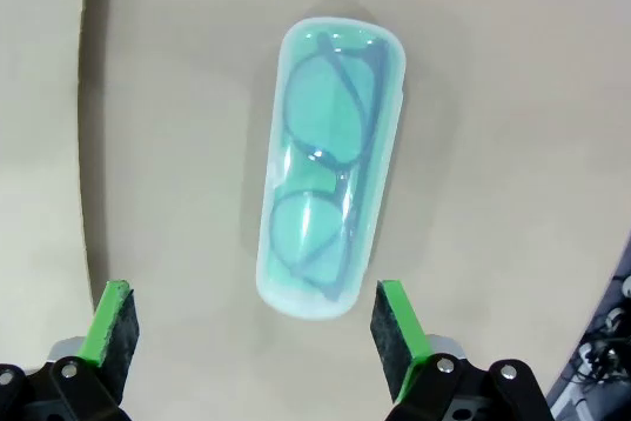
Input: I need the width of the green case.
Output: Approx. 6 centimetres.
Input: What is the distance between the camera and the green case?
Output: Approx. 21 centimetres.
